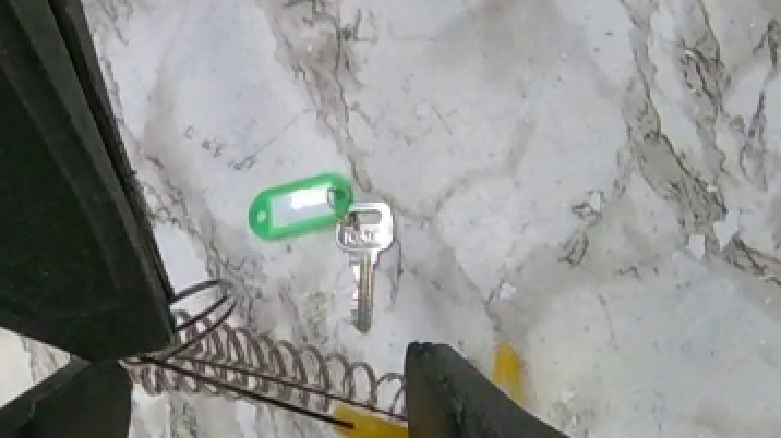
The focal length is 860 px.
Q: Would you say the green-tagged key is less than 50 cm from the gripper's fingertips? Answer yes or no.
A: yes
